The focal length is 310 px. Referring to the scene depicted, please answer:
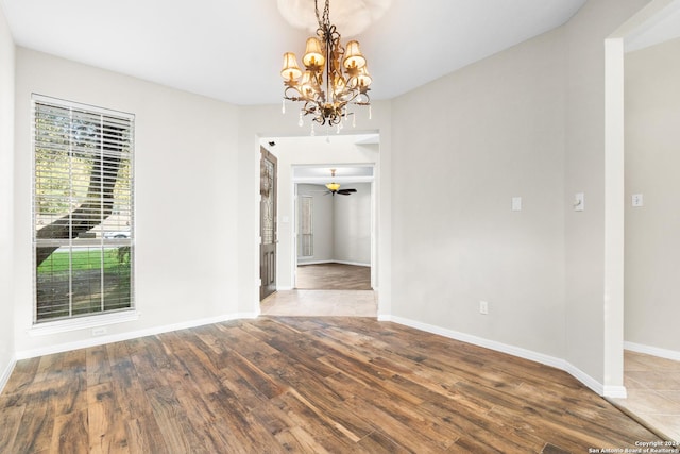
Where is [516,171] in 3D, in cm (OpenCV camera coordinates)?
(162, -51, 286)

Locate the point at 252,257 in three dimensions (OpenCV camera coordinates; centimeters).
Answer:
(-118, 41, 419)

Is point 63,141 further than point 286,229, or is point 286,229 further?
point 286,229

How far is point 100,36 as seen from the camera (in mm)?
2672

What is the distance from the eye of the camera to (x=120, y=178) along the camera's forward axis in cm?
330

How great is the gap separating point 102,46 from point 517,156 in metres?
3.89

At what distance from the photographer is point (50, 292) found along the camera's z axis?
296cm

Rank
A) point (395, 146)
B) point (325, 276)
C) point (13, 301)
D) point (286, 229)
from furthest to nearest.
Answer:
1. point (325, 276)
2. point (286, 229)
3. point (395, 146)
4. point (13, 301)

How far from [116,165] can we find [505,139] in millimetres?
3927

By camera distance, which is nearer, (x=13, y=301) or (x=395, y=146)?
(x=13, y=301)

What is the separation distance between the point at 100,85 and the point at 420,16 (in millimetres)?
3165

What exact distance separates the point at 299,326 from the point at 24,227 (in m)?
2.79

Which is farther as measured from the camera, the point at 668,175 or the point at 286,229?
the point at 286,229

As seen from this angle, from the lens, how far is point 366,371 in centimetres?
255

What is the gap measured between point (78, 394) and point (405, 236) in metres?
3.31

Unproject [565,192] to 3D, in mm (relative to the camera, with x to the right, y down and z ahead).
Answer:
(1862, -280, 2572)

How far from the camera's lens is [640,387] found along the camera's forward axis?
2.26 metres

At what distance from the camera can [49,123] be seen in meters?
2.93

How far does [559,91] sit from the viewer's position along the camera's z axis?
8.51 ft

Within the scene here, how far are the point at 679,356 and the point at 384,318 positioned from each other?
8.93ft

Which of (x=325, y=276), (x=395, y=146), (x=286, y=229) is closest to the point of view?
(x=395, y=146)

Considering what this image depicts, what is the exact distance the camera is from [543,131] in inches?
106

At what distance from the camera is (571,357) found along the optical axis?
2.51 m
